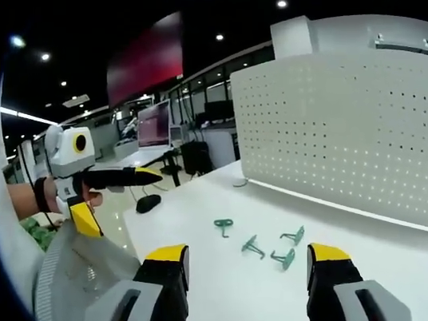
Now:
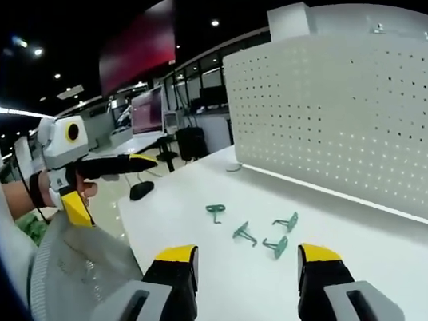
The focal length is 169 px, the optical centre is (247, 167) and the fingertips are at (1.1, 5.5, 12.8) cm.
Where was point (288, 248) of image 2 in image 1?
[295, 260]
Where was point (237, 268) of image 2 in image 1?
[246, 280]
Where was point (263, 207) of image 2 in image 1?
[271, 221]
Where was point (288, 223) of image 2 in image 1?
[295, 236]
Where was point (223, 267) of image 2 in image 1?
[231, 280]
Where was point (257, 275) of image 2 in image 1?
[265, 287]
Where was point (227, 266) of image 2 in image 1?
[236, 278]
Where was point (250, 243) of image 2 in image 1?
[258, 256]
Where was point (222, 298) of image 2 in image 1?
[231, 309]
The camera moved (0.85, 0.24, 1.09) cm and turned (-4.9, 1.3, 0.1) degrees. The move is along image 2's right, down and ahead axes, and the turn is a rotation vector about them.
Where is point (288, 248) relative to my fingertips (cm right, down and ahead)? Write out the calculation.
Match in image 1: (295, 260)
Lens distortion: too large to triangulate
Depth by eye ≈ 26.2 cm
Right of the camera ≈ 7.0 cm
Down from the camera ≈ 13.9 cm
From the fingertips = (right, down, depth) - fingertips = (7.0, 13.9, 26.2) - (1.1, 5.5, 12.8) = (5.9, 8.4, 13.4) cm
Between the fingers? no
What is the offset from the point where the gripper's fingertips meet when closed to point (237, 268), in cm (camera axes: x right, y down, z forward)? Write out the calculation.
Match in image 1: (246, 280)
Lens distortion: too large to triangulate
Depth by eye ≈ 23.5 cm
Right of the camera ≈ -1.6 cm
Down from the camera ≈ 16.1 cm
From the fingertips = (right, down, depth) - fingertips = (-1.6, 16.1, 23.5) - (1.1, 5.5, 12.8) = (-2.7, 10.6, 10.7) cm
Between the fingers? no
